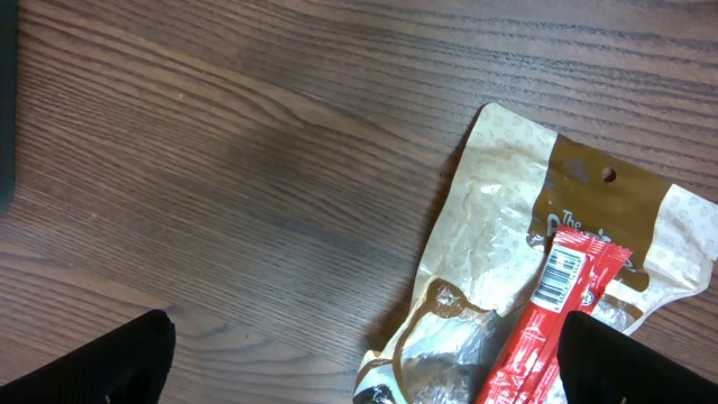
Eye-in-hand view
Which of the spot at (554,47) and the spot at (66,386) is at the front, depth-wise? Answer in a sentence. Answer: In this photo, of the spot at (554,47) and the spot at (66,386), the one closer to the camera is the spot at (66,386).
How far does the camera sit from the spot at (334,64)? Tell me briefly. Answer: The spot at (334,64) is at a depth of 7.8 inches.
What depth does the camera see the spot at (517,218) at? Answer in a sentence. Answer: The spot at (517,218) has a depth from the camera of 7.5 inches.
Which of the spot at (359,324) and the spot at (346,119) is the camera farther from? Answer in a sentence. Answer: Of the spot at (359,324) and the spot at (346,119), the more distant from the viewpoint is the spot at (359,324).
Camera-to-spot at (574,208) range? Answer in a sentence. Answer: Measured from the camera, the spot at (574,208) is 7.6 inches away.
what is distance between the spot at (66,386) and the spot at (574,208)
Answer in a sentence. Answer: The Euclidean distance from the spot at (66,386) to the spot at (574,208) measures 8.4 inches.
